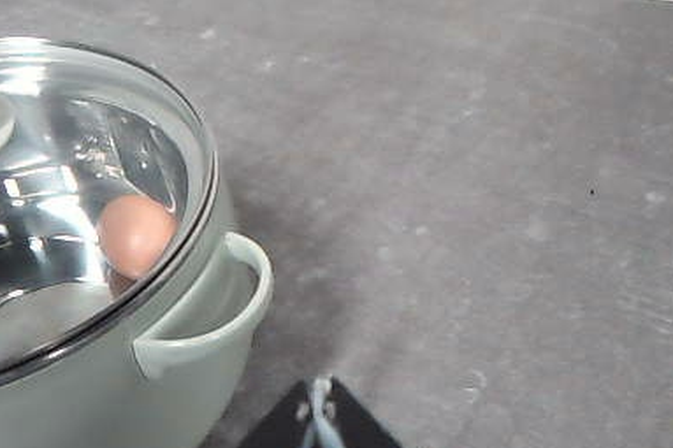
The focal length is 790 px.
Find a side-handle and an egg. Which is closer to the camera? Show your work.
Side-handle: pixel (157, 354), depth ≈ 31.6 cm
Egg: pixel (134, 224), depth ≈ 42.6 cm
Depths: 31.6 < 42.6
Answer: side-handle
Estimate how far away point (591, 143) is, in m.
0.575
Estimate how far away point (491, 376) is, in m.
0.436
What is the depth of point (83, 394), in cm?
31.1
